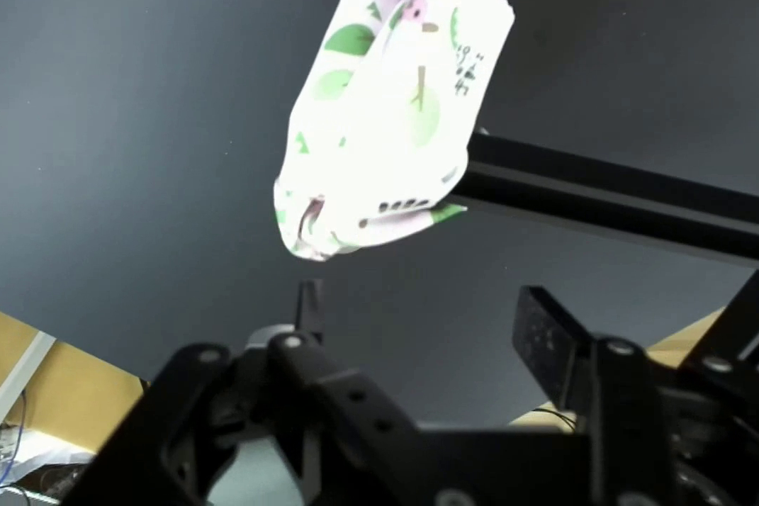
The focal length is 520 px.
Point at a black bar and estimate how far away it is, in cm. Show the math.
Pixel: (588, 195)
Opposite edges: (614, 236), (629, 167)
Apparent size = √((629 − 614)² + (236 − 167)²) = 71 px
Actual size ≈ 2.7 cm
Depth = focal length × actual size / apparent size = 520 × 2.7 / 71 = 19.8 cm
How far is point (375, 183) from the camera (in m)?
0.162
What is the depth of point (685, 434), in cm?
11.5
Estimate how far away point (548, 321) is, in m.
0.148
